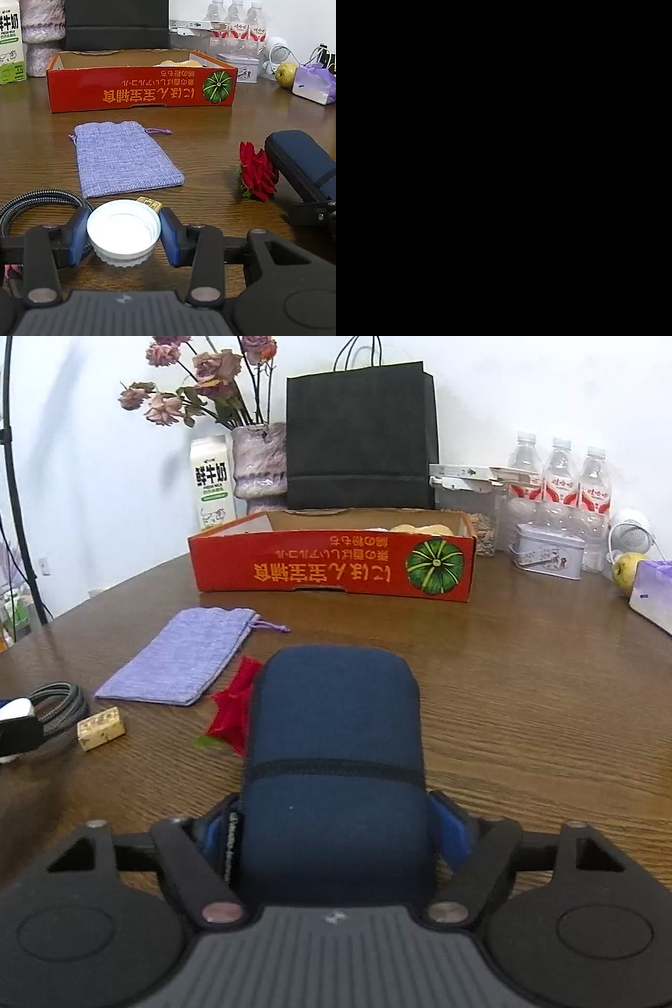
Which object has the greater depth, pixel [122, 220] or pixel [266, 43]?
pixel [266, 43]
Give the depth of the white cap at [123, 232] relative to the camera. Measure in centimetres. Number only.
12.9
how far is it the lilac pouch at [126, 159] to the white cap at [123, 232]
Measure in centimetres. Number only.
17.1
So how far away from us is the lilac pouch at [126, 159] in this picture in centimetres? Number only.
29.4
If you stretched a string from pixel [266, 43] straight to pixel [122, 220], how long would it be in centimetres? Number only.
78.4
